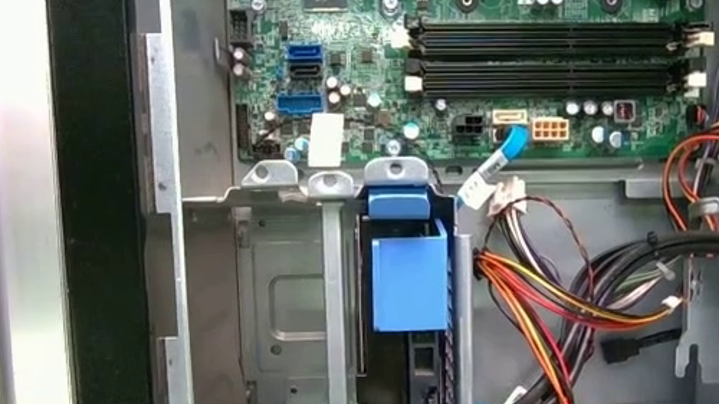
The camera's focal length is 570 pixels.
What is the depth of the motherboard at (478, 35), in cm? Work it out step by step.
True size ≈ 23.4 cm
Opposite edges: (230, 35), (705, 35)
Size in pixels = 705 - 230 = 475 px
Distance from the camera = focal length × true size / size in pixels = 570 × 23.4 / 475 = 28.1 cm
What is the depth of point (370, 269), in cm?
16.0
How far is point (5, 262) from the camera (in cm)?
30.8
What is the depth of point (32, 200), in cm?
30.6
